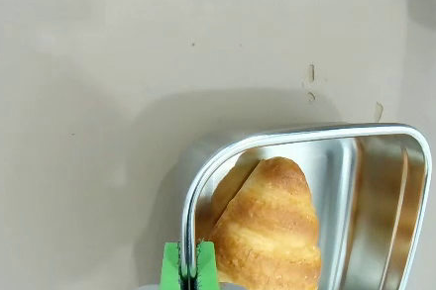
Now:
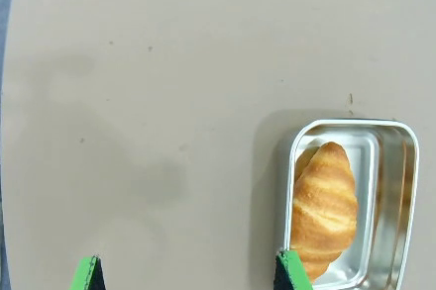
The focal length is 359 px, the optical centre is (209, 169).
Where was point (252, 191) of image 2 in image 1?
[143, 240]
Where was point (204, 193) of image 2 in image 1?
[65, 248]
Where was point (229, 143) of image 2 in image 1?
[95, 166]
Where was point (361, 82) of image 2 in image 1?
[332, 47]
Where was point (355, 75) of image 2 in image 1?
[323, 35]
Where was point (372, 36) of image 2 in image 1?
out of view
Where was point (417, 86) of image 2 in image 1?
[419, 55]
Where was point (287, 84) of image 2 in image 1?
[199, 54]
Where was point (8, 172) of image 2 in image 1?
out of view
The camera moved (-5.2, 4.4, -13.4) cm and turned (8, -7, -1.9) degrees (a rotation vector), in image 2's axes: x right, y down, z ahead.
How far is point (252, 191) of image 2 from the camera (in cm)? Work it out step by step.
Match in image 1: (143, 240)
Lens distortion: small
Without the rotation = (143, 240) rotated by (-8, 7, 1.9) degrees = (183, 291)
Parallax in y = 291 - 191 = 100 px
Pixels from centre = 291 - 169 = 122 px
Depth = (focal length * move down - pixels from centre * move ahead) / parallax = (359 * 4.4 - 122 * (-13.4)) / 100 = (1579.6 - (-1634.8)) / 100 = 3214.4 / 100 = 32.1 cm
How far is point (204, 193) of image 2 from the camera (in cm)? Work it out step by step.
Match in image 1: (65, 248)
Lens distortion: too large to triangulate
Estimated depth ≈ 31.0 cm
